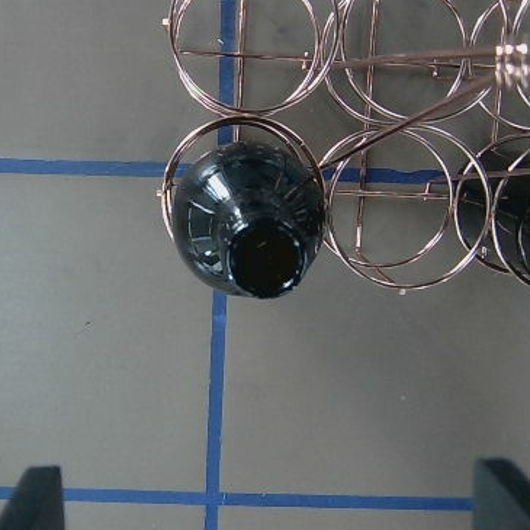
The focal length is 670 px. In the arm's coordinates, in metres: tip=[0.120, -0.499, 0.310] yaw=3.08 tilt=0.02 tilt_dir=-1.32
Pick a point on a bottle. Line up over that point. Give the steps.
Bottle: at (244, 238)
Where the gripper would land: (235, 278)
Error right in the image ≈ -0.002 m
Error up in the image ≈ 0.052 m
Image right, in the arm's axes = (cos(yaw), sin(yaw)) = (cos(3.08), sin(3.08)) = (-0.998, 0.062)
Image up, in the arm's axes = (-sin(yaw), cos(yaw)) = (-0.062, -0.998)
Move = error right × image right + error up × image up = -0.002 × (-0.998, 0.062) + 0.052 × (-0.062, -0.998) = (-0.001, -0.052) m
Goal = tip + move = (0.120, -0.499) + (-0.001, -0.052) = (0.119, -0.551) m
Distance to move = √((-0.001)² + (-0.052)²) = 0.052 m
Lined up before the move (within 0.02 m)? 0.052 ≥ 0.02, so no
